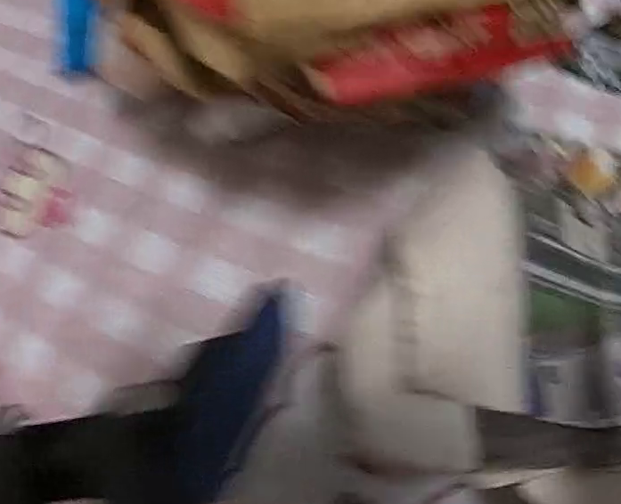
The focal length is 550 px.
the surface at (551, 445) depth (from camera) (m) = 0.106
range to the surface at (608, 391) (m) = 0.118
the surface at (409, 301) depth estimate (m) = 0.108
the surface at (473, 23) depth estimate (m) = 0.113
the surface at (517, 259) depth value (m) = 0.119
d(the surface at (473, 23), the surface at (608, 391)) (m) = 0.096
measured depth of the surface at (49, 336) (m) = 0.159
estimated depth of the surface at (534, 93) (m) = 0.188
